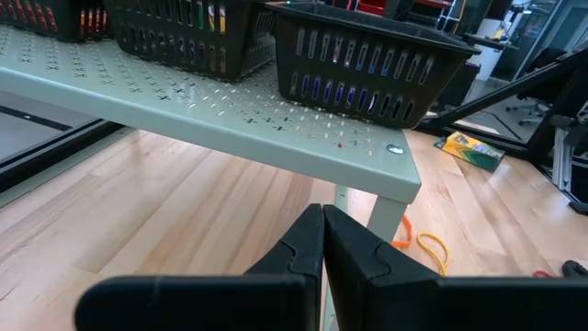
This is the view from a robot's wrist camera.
(1) What's the difference between how far the spot at pixel column 231, row 170 is and how far the spot at pixel column 243, row 151 is from the camera? Round it. Don't use digits.
Solution: Twenty-four centimetres.
(2) Distance, the spot at pixel column 50, row 27 to the spot at pixel column 397, row 266? Round it. Don't use digits.
Solution: Twenty-five centimetres.
(3) Relative to the camera, is the spot at pixel column 50, row 27 farther off than the spot at pixel column 559, row 215? Return a boolean.
Solution: False
